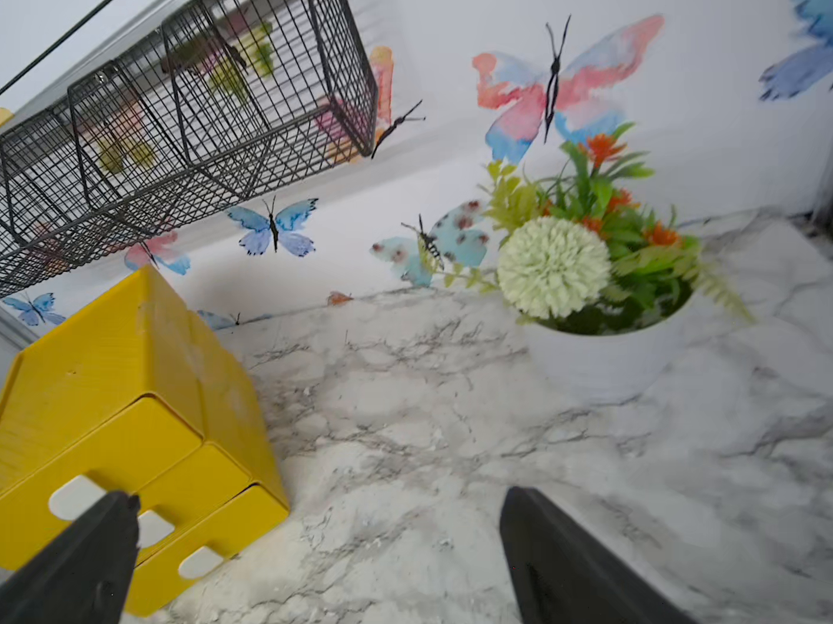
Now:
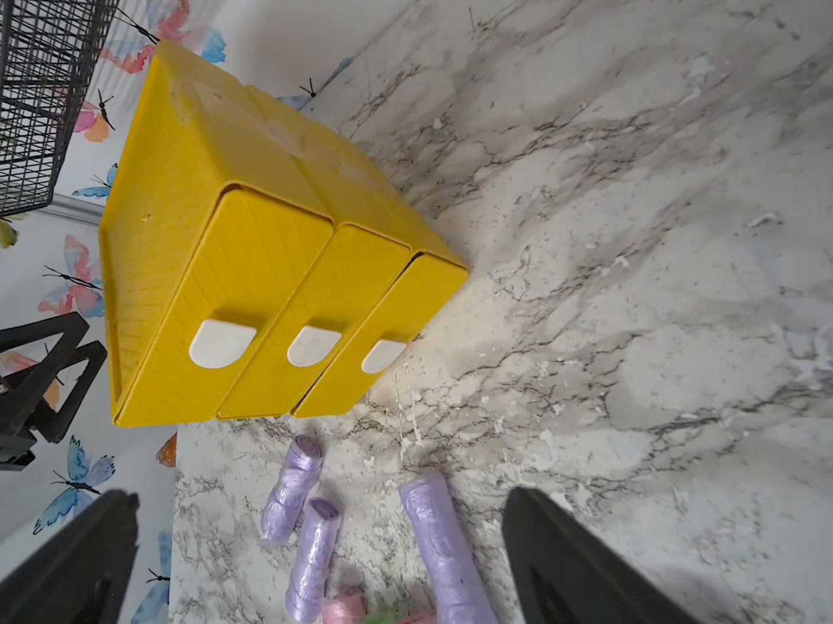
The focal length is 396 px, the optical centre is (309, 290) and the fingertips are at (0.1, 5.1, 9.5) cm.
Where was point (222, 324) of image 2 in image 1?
[88, 482]
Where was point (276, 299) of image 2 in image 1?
[138, 478]
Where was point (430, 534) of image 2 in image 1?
out of view
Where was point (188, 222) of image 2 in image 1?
[106, 397]
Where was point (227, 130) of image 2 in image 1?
[163, 351]
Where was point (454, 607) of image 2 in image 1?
out of view
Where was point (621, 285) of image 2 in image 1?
[373, 560]
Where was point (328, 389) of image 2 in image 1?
[142, 580]
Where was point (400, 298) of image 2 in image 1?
[230, 515]
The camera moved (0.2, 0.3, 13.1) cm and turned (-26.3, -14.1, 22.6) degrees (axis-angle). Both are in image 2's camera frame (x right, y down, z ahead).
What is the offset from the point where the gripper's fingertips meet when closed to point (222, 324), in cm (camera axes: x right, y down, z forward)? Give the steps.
In image 1: (88, 482)
Lens distortion: small, but non-square pixels can throw off triangulation
Depth ≈ 23.5 cm
Right of the camera = (x - centre x) × depth / focal length = (222 - 309) × 23.5 / 396 = -5.2 cm
Down from the camera = (y - centre y) × depth / focal length = (324 - 290) × 23.5 / 396 = 2.0 cm
From the fingertips = (right, down, depth) - fingertips = (-5.2, 2.0, 23.5) - (0.1, 5.1, 9.5) = (-5.3, -3.1, 14.0) cm
Between the fingers? no
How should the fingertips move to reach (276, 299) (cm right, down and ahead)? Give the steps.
In image 1: (138, 478)
Lens distortion: small, but non-square pixels can throw off triangulation
Depth ≈ 24.6 cm
Right of the camera = (x - centre x) × depth / focal length = (276 - 309) × 24.6 / 396 = -2.1 cm
Down from the camera = (y - centre y) × depth / focal length = (299 - 290) × 24.6 / 396 = 0.6 cm
From the fingertips = (right, down, depth) - fingertips = (-2.1, 0.6, 24.6) - (0.1, 5.1, 9.5) = (-2.2, -4.5, 15.1) cm
Between the fingers? no
